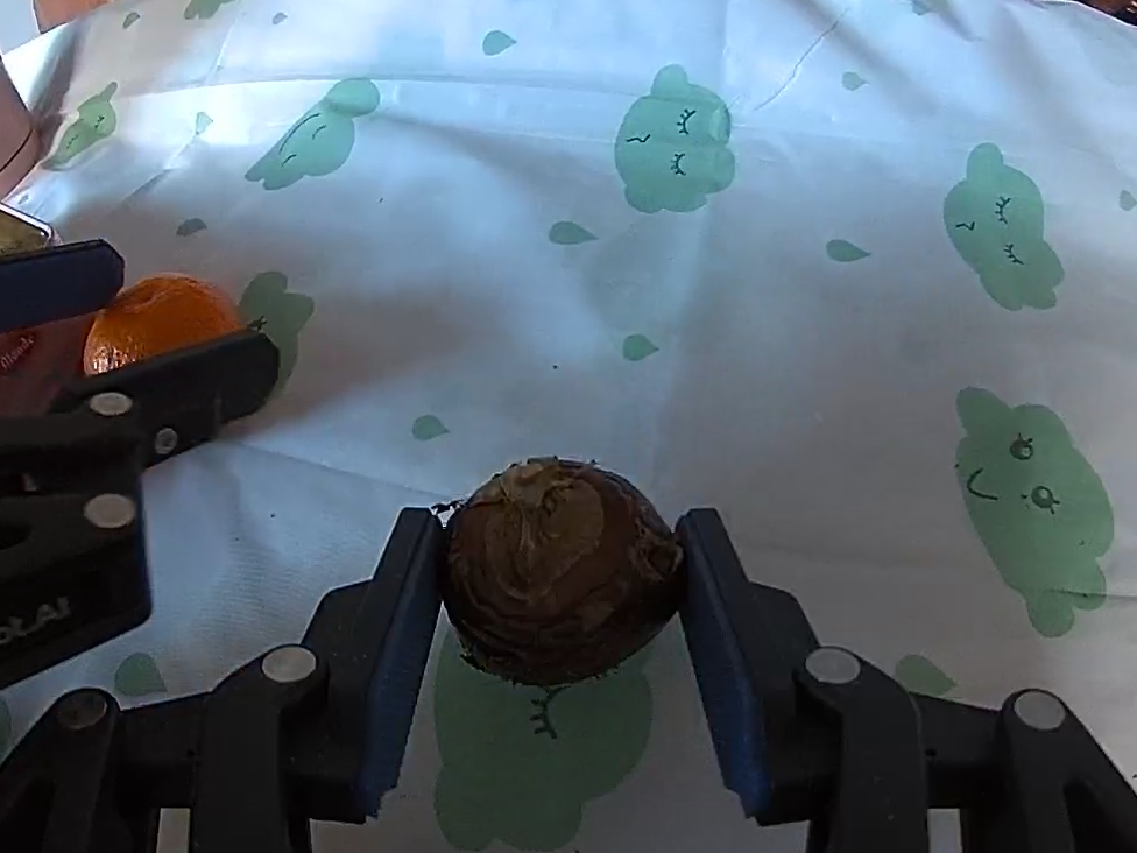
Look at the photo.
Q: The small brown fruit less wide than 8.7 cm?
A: yes
